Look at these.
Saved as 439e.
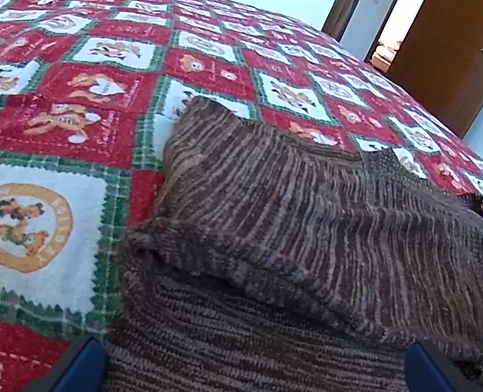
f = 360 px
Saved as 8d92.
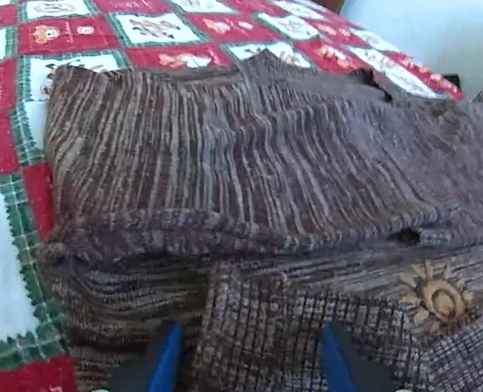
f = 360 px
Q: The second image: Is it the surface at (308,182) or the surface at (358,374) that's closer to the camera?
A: the surface at (358,374)
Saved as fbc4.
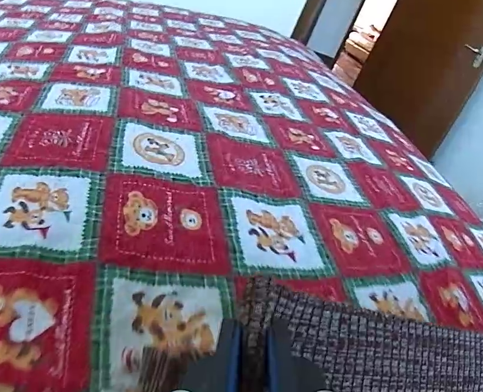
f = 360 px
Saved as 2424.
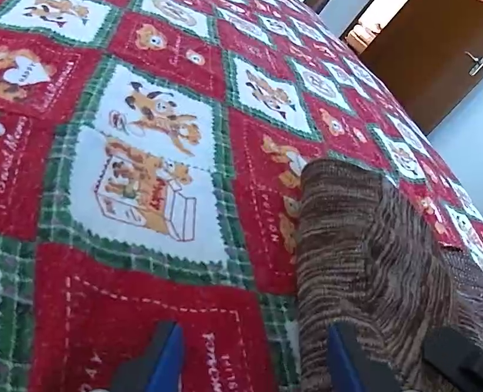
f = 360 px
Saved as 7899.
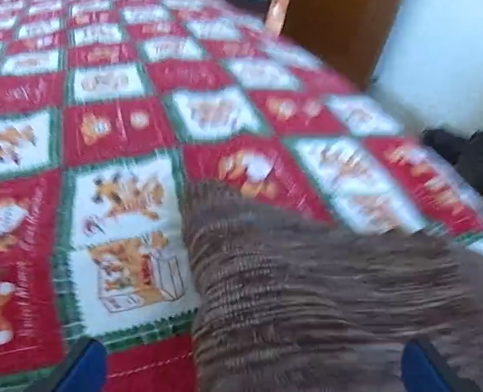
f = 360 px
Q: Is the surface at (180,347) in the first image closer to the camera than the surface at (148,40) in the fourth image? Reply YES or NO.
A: YES
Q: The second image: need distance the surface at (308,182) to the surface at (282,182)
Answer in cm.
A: 1.6cm
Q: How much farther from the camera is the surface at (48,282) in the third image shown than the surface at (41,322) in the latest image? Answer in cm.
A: 3.7cm
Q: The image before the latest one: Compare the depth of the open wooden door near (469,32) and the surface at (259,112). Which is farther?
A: the open wooden door near (469,32)
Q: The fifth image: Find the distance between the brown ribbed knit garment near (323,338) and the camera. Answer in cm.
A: 14.9cm
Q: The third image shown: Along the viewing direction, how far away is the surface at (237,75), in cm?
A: 59.9cm
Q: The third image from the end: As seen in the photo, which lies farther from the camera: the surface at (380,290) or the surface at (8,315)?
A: the surface at (380,290)
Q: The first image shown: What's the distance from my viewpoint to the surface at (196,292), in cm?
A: 12.4cm
